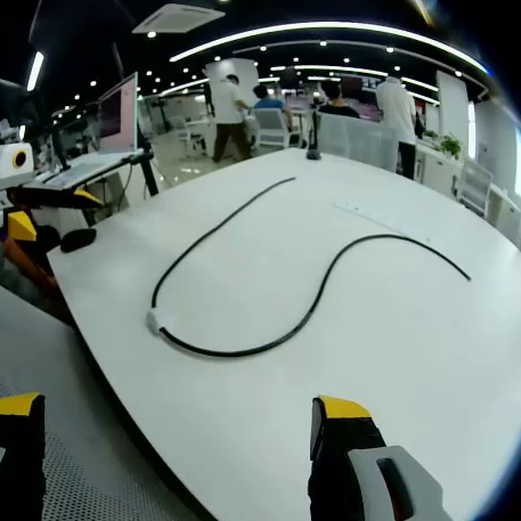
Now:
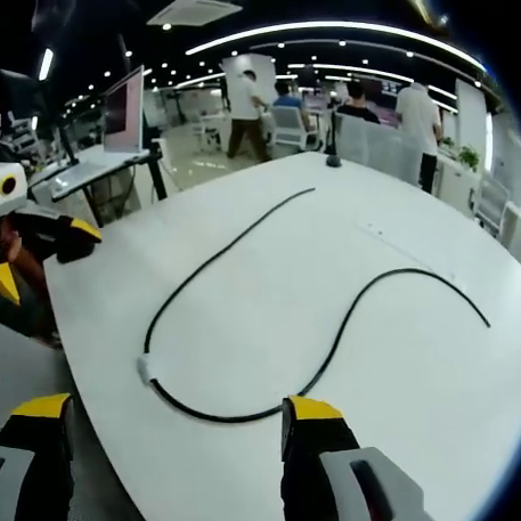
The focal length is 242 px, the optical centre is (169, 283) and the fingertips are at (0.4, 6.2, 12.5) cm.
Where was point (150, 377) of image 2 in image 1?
[158, 327]
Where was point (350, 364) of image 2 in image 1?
[334, 309]
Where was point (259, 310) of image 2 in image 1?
[250, 270]
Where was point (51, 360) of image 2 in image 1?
[62, 332]
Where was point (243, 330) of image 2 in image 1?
[237, 285]
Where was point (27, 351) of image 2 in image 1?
[40, 324]
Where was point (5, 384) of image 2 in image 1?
[20, 353]
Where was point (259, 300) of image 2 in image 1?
[249, 263]
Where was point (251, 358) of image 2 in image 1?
[245, 305]
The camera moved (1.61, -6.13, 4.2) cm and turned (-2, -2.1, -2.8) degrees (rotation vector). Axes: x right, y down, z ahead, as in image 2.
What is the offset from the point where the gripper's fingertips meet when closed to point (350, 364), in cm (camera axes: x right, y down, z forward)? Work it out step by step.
In image 1: (334, 309)
Lens distortion: too large to triangulate
Depth ≈ 20.9 cm
Right of the camera ≈ 20.9 cm
Down from the camera ≈ 9.4 cm
Offset = (right, down, depth) − fingertips = (20.9, 9.4, 20.9) − (0.4, 6.2, 12.5) = (20.5, 3.2, 8.4) cm
Between the fingers? no
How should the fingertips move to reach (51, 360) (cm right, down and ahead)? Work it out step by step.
In image 1: (62, 332)
Lens distortion: too large to triangulate
Depth ≈ 31.4 cm
Right of the camera ≈ -17.4 cm
Down from the camera ≈ 11.5 cm
Offset = (right, down, depth) − fingertips = (-17.4, 11.5, 31.4) − (0.4, 6.2, 12.5) = (-17.8, 5.3, 18.9) cm
Between the fingers? no
